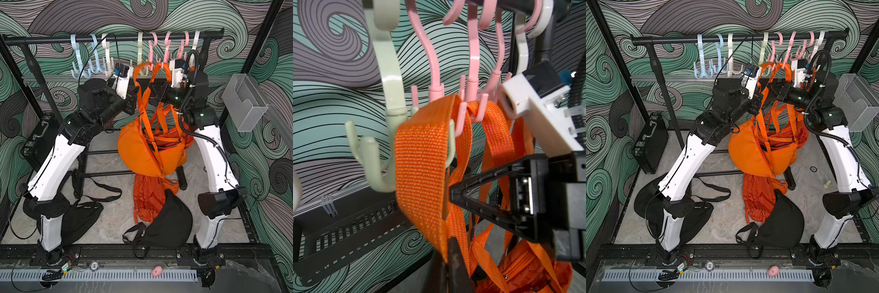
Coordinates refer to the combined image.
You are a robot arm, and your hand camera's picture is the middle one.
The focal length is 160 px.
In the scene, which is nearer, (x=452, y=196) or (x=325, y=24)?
(x=452, y=196)

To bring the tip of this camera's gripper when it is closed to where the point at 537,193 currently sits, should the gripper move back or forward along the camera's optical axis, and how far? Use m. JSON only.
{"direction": "forward", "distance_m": 0.034}

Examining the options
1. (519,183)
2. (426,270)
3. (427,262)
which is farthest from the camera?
(427,262)

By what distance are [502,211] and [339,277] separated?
590 millimetres

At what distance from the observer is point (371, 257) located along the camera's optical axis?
0.546 m

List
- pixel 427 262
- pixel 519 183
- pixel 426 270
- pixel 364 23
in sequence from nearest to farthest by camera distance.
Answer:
pixel 519 183, pixel 364 23, pixel 426 270, pixel 427 262

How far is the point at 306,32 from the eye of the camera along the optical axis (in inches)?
12.40

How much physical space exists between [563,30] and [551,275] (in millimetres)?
573

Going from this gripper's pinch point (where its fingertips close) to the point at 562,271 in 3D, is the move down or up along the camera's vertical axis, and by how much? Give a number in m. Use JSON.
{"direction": "down", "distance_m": 0.151}

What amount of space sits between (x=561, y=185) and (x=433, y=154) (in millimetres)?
93

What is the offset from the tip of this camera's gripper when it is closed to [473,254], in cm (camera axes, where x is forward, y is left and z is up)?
(16.4, -5.0, -11.1)

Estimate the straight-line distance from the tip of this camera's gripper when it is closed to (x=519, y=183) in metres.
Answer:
0.084

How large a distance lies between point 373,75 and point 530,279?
0.511 metres

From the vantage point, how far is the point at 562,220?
10.6 centimetres

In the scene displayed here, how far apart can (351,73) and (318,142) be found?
0.524 ft

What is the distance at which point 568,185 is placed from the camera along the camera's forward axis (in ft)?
0.337

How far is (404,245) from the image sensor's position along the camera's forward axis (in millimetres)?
608

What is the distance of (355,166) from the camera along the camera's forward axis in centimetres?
43.4

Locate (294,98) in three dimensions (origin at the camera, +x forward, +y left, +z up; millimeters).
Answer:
(334, 280, 87)

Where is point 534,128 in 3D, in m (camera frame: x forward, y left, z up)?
(0.161, -0.096, 0.017)

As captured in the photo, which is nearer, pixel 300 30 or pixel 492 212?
pixel 492 212

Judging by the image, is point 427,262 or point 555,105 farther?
point 427,262

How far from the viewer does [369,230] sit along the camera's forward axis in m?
0.322

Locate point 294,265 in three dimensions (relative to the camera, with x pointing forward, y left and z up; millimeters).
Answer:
(271, 233, -179)

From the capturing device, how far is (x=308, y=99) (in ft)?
1.132

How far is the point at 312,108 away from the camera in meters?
0.354

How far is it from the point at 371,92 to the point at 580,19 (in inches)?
22.61
